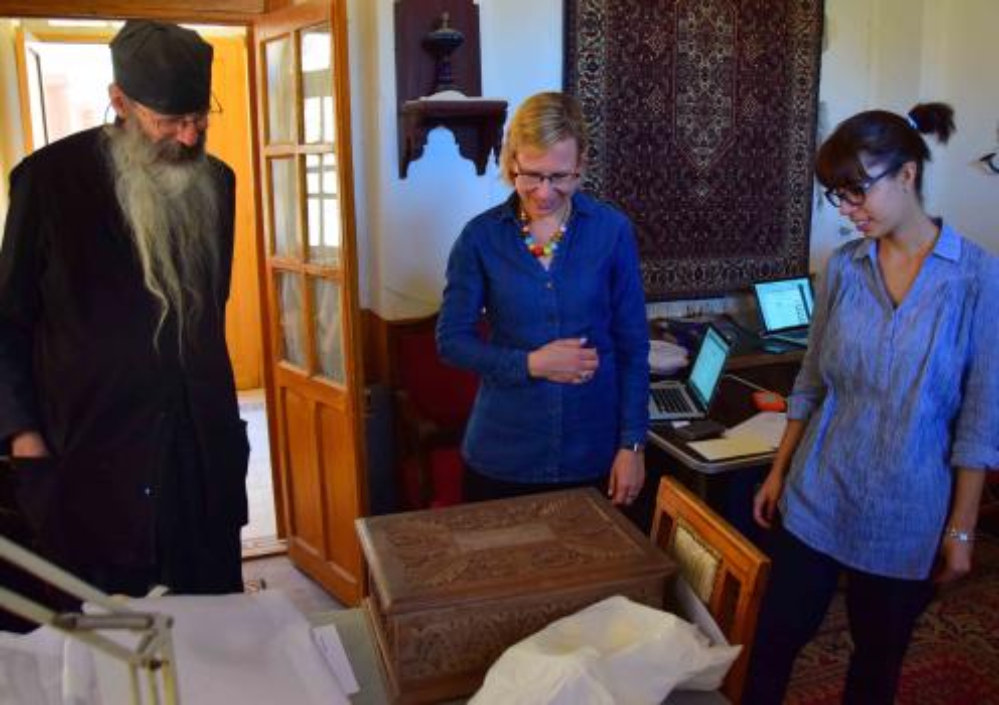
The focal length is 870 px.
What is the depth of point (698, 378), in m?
2.494
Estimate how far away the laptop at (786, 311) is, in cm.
329.5
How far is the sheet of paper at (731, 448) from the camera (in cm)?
221.7
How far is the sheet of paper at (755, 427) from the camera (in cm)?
238.0
